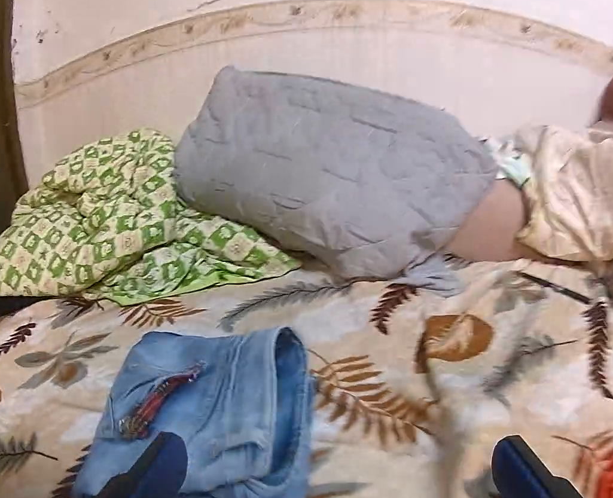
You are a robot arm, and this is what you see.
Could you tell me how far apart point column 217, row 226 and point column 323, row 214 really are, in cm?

Around 20.8 cm.

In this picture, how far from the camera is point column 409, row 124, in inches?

The depth is 24.7 in.

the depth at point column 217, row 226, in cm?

Roughly 67.2 cm from the viewpoint.

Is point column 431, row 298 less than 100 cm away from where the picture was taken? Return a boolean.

True

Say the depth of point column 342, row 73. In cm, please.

About 88.9 cm from the camera.

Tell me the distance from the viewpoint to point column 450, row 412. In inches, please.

11.3 in from the camera.

